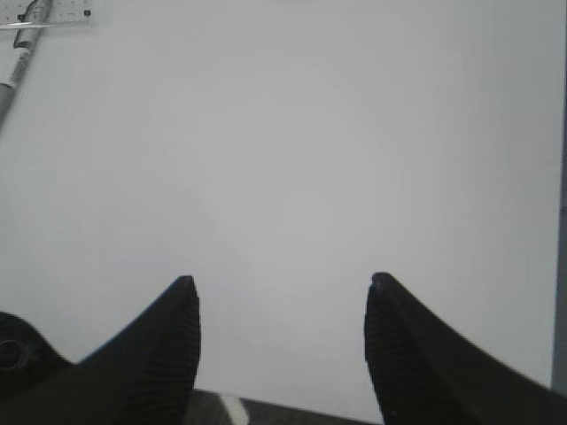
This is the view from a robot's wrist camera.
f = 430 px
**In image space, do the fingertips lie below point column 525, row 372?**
No

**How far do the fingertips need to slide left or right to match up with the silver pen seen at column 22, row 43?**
Left by 19.9 cm

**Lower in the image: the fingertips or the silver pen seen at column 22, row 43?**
The fingertips

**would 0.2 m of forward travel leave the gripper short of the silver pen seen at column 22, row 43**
Yes

